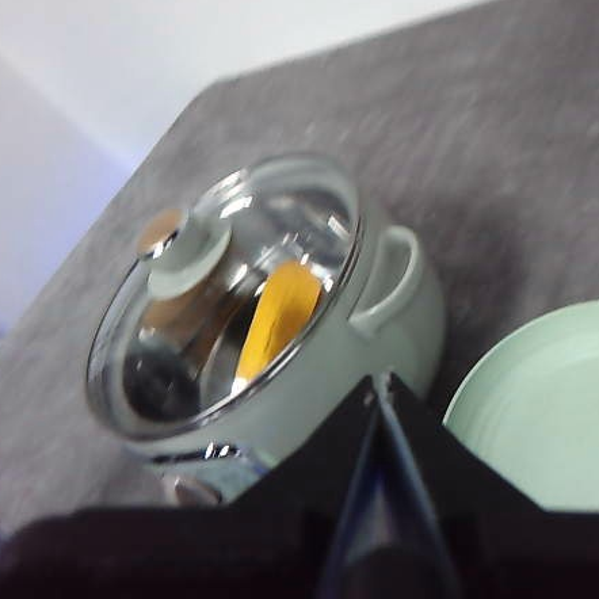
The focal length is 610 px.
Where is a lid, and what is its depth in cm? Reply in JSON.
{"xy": [172, 331], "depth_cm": 51.2}
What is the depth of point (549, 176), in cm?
52.9
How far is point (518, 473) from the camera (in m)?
0.375
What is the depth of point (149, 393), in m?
0.463
